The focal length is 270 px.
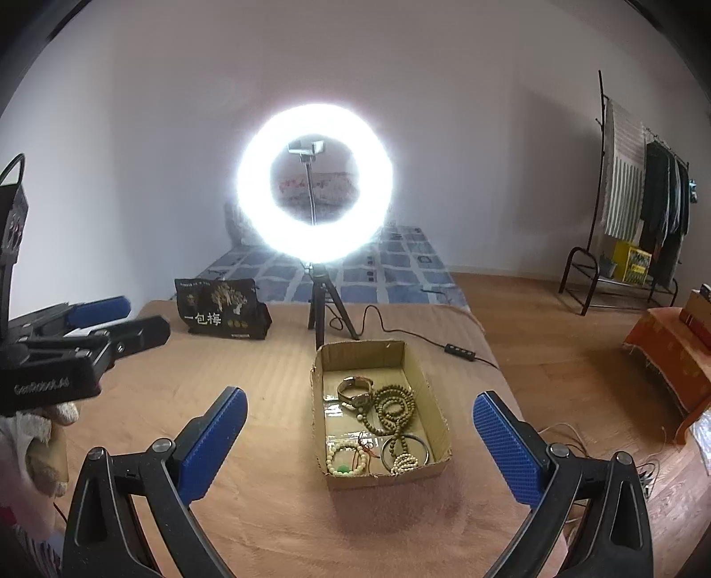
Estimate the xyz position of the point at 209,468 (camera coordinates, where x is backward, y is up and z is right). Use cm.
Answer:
(-7.0, -5.3, -4.9)

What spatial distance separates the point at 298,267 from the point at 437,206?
1071 millimetres

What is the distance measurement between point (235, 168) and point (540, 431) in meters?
1.74

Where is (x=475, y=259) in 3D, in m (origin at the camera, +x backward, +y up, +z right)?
(-1.776, 0.350, 0.832)

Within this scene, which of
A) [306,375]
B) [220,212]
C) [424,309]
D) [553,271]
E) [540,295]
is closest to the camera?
[306,375]

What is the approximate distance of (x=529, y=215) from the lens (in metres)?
1.57

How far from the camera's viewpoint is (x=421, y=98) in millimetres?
1256

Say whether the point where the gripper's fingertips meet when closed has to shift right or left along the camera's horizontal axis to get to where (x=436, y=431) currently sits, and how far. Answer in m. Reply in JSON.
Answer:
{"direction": "right", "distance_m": 0.113}

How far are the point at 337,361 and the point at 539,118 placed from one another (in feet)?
6.58

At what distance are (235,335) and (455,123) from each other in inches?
65.69

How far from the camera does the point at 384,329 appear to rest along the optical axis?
645mm

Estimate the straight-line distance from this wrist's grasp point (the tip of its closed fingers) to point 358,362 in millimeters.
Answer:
390

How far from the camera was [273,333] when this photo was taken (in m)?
0.63

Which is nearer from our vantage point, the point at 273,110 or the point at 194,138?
the point at 194,138

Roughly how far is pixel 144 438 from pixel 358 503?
378 mm

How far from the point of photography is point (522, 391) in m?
0.86

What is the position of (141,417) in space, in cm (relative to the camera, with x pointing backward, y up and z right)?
(-36.7, -20.4, -40.7)

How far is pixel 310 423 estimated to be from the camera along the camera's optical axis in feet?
1.34

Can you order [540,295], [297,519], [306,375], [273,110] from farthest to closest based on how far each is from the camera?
[540,295], [273,110], [306,375], [297,519]

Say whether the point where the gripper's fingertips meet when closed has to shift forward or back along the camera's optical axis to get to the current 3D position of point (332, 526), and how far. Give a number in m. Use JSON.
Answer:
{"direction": "forward", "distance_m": 0.133}

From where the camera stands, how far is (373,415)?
0.42 metres

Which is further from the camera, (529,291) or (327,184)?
(529,291)

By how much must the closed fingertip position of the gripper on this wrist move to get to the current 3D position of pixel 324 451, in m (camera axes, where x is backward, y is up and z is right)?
(-0.215, -0.162, -0.047)

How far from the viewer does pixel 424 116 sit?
1319mm

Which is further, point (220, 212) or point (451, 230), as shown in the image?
point (451, 230)

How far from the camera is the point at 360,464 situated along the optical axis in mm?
332

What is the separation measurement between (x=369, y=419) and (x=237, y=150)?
4.592ft
